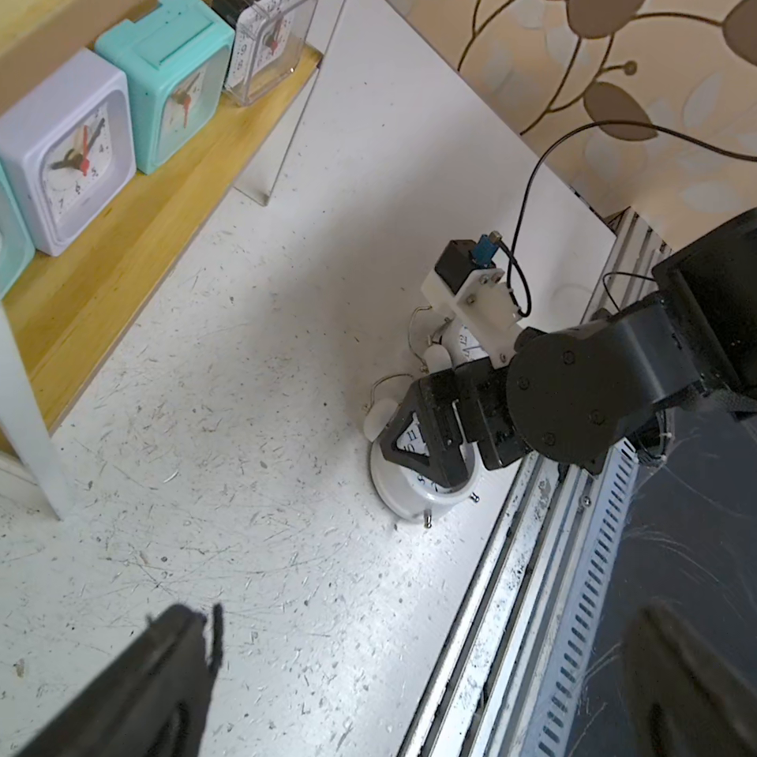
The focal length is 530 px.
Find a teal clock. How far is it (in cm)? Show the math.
Location: (172, 49)
Edges: (129, 101), (233, 35)
Size in the image = √((233 − 129)² + (101 − 35)²) = 123 px
Actual size ≈ 5.9 cm
Depth = focal length × actual size ÷ size in the image = 530 × 5.9 ÷ 123 = 25.4 cm
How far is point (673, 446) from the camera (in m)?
0.624
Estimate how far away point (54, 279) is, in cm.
22.9
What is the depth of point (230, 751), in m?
0.325
